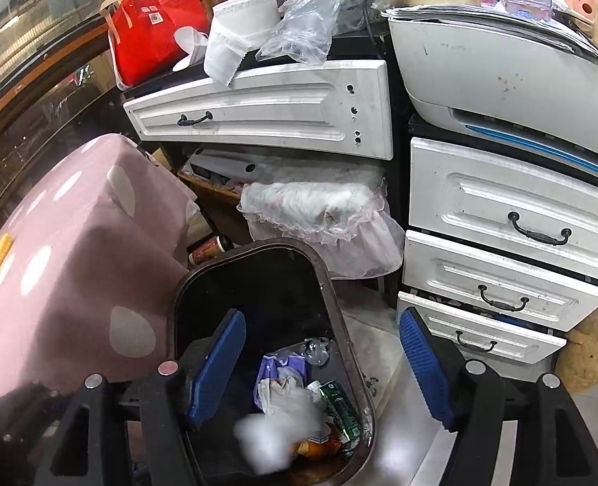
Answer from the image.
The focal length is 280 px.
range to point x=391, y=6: 23.9 cm
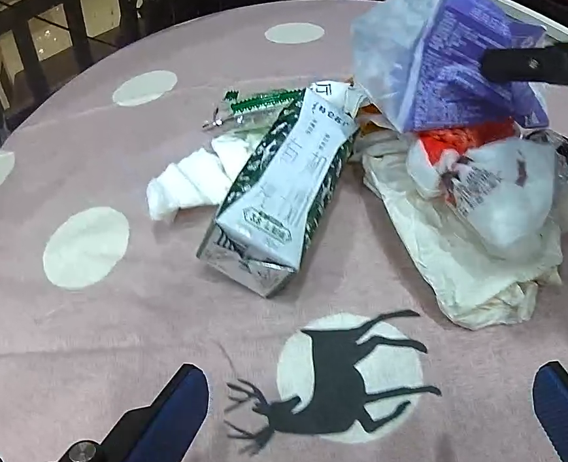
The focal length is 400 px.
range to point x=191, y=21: 50.4 cm
